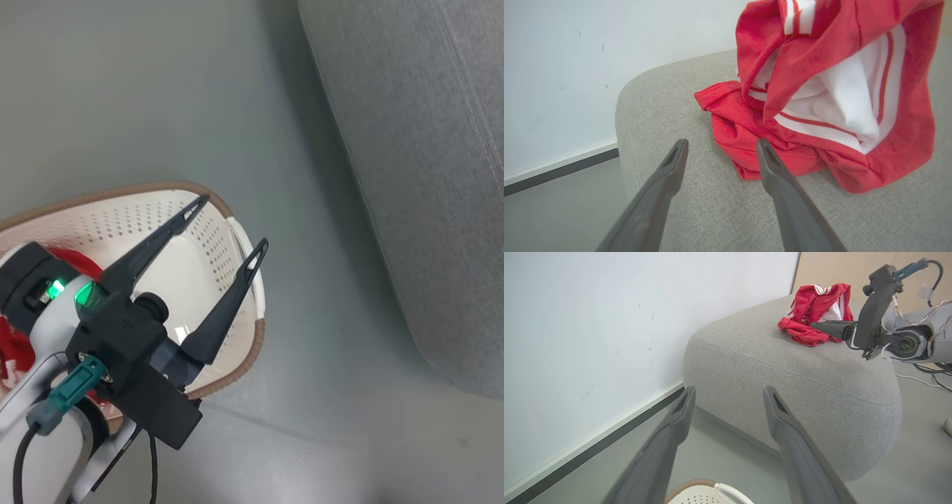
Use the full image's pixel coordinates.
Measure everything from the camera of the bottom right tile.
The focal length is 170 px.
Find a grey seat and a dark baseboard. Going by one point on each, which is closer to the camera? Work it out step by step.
Grey seat: at (784, 371), depth ≈ 36.5 cm
Dark baseboard: at (608, 437), depth ≈ 49.8 cm
Compare the depths: 36.5 < 49.8
Closer to the camera: grey seat
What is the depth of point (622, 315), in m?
0.415
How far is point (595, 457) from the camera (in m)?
0.472
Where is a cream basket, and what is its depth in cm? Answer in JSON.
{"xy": [707, 493], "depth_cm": 33.8}
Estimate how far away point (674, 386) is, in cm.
66.0
